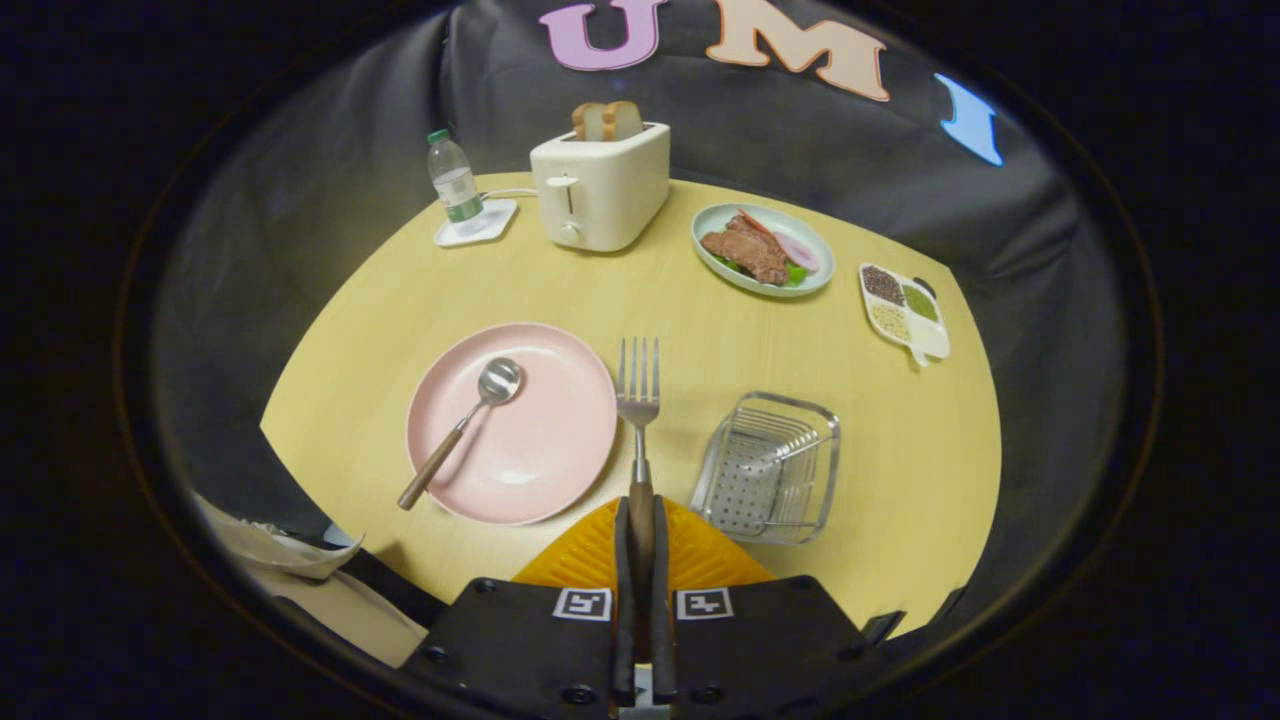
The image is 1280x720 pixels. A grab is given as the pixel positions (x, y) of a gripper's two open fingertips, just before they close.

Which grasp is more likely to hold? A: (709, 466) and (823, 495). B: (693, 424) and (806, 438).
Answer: A

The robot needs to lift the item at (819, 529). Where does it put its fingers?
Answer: [[713, 454], [826, 480]]

